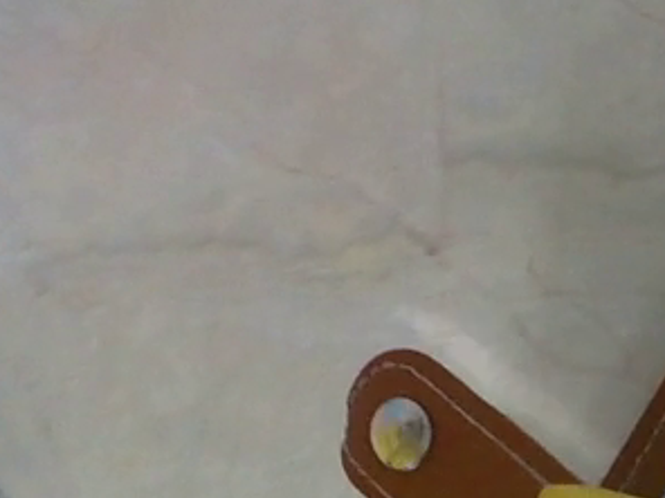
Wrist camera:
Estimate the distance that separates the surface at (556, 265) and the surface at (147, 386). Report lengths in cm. 11.0
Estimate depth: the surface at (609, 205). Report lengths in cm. 15.7
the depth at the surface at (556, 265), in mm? 163
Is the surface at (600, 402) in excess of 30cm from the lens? no
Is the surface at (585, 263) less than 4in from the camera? no
